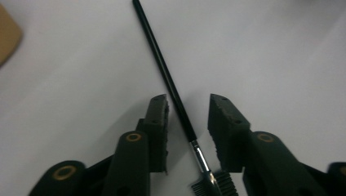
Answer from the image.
the camera and the brush near (170,86) more than 0.3 metres apart?
Nope.

Please estimate how far the brush near (170,86) lies from the spot at pixel (240,115). Roughly is fine.
Roughly 0.06 metres.

Which would the camera see as farther away: the spot at pixel (0,73) or the spot at pixel (98,179)?
The spot at pixel (0,73).

